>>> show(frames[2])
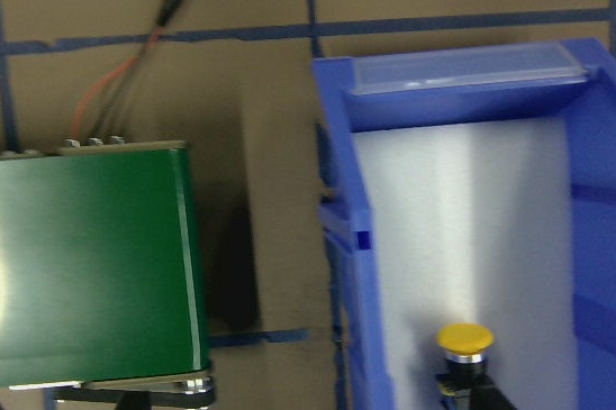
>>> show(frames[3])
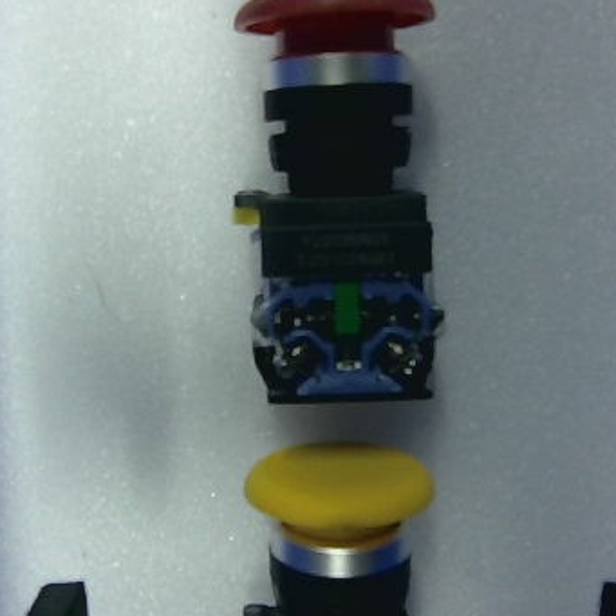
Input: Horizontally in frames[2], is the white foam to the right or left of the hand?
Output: right
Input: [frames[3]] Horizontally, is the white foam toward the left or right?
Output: left
